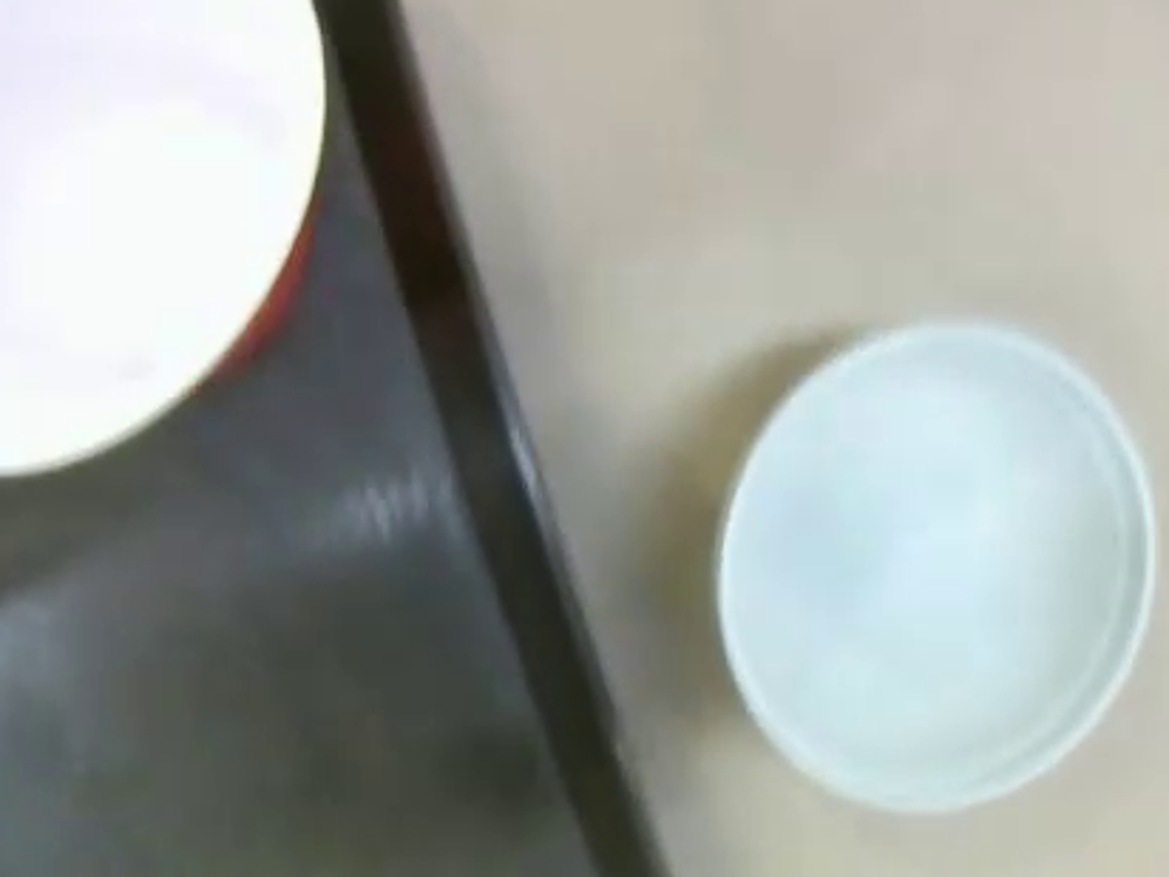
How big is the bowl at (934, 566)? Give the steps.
True size ~ 13.2 cm
Opposite edges: (936, 322), (936, 813)
Size in pixels = 813 - 322 = 491 px
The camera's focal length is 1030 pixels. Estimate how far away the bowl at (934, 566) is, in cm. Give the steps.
Depth = focal length * true size / size in pixels = 1030 * 13.2 / 491 = 27.7 cm
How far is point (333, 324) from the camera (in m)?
0.235
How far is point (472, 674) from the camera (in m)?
0.259
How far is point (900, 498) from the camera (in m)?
0.273
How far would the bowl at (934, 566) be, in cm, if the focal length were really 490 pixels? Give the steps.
Depth = focal length * true size / size in pixels = 490 * 13.2 / 491 = 13.2 cm
